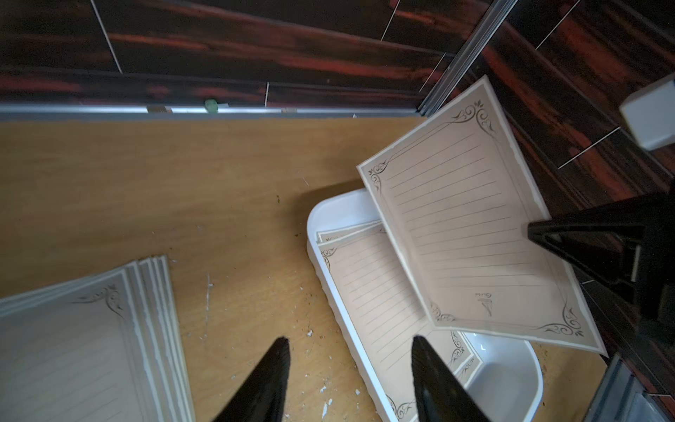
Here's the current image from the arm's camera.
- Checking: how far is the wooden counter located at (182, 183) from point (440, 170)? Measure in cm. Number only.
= 35.2
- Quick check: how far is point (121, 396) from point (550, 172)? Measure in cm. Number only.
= 77.1
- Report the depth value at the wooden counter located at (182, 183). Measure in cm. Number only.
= 34.6
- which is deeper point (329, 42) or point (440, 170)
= point (329, 42)
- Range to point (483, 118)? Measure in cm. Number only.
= 20.0
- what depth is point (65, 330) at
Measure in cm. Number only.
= 23.1
